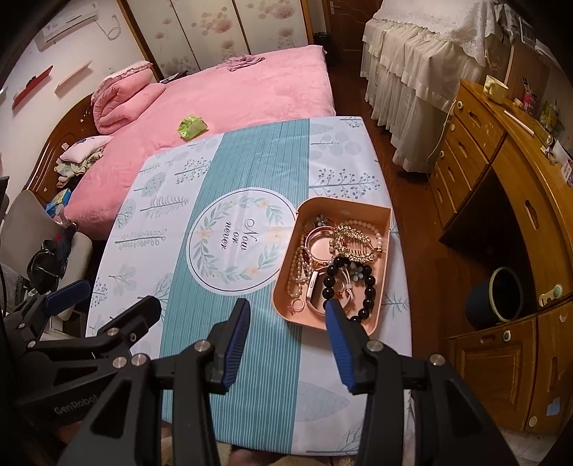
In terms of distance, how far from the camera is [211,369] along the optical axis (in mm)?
67

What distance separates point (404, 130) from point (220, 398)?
1.307 metres

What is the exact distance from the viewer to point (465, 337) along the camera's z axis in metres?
0.599

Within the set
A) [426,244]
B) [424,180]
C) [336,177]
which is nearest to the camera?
[336,177]

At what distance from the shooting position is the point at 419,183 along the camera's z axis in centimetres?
110.4

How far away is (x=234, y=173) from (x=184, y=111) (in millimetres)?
967

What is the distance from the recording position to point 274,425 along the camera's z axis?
8.59 inches

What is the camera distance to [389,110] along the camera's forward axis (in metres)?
1.123

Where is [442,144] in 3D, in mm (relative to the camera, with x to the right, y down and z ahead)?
(744, -491, 773)

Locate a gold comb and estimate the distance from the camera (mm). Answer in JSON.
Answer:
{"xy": [355, 236], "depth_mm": 310}

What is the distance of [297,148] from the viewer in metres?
0.434

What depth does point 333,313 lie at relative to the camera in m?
0.105

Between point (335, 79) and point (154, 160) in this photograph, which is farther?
point (335, 79)

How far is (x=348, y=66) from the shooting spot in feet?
6.776

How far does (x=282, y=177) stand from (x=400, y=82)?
113.4 cm

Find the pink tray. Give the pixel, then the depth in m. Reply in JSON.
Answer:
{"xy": [385, 251], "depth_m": 0.269}

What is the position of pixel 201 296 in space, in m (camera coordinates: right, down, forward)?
(-0.136, 0.078, 0.321)

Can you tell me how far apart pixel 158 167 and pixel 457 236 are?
4.168 ft

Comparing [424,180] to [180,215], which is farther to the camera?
[424,180]

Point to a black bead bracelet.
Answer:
[368, 286]
